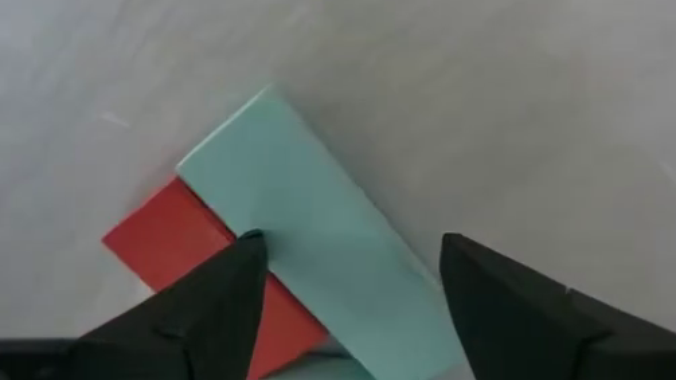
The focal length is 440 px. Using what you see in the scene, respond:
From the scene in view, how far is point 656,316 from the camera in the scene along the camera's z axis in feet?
0.434

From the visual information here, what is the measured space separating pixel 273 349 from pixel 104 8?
0.097m

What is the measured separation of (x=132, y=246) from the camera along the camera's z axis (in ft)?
0.360

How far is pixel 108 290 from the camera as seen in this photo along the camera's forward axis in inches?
5.30

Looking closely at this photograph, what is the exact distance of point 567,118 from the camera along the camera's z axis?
0.109m

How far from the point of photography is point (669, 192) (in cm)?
11.6

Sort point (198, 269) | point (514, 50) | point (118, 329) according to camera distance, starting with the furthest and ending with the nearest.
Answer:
1. point (514, 50)
2. point (198, 269)
3. point (118, 329)

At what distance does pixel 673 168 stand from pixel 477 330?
0.070 metres

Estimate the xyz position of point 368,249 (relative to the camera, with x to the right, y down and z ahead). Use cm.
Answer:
(0.8, 1.5, 11.0)

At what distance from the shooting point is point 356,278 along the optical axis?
11.5 cm

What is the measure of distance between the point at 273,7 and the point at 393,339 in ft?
0.299

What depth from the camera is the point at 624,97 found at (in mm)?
106

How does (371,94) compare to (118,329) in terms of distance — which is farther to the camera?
(371,94)

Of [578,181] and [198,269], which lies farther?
[578,181]

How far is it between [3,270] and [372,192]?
11.9 cm

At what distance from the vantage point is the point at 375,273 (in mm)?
114

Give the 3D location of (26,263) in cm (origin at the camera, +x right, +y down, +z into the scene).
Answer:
(-9.8, 2.3, 13.2)
